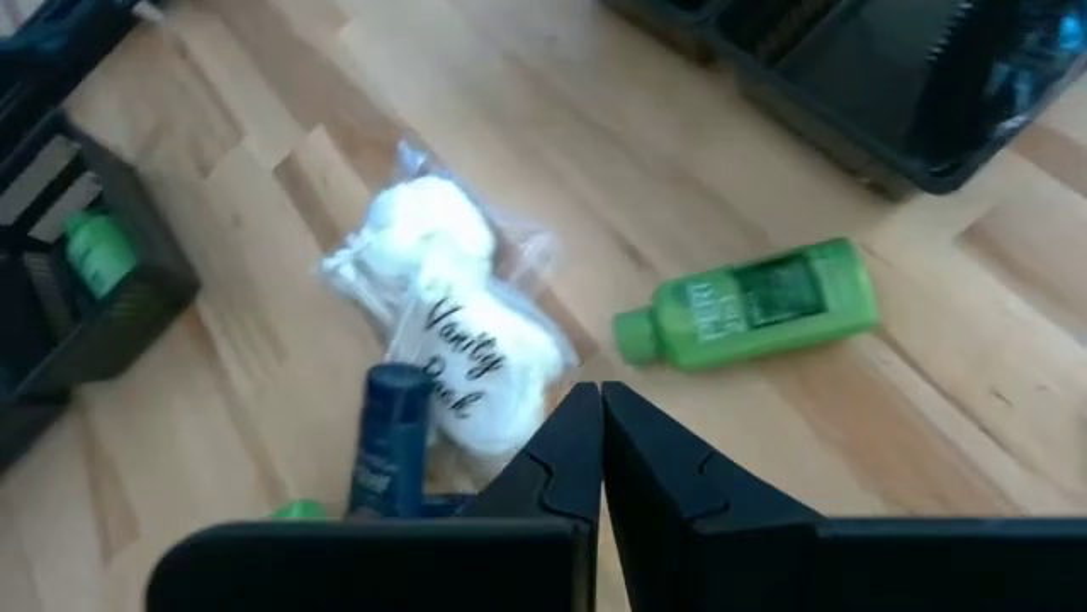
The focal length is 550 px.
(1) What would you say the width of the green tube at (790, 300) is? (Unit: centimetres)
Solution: About 3.7 centimetres
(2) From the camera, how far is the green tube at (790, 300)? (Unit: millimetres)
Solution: About 204 millimetres
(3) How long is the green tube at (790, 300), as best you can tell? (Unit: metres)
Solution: About 0.095 metres
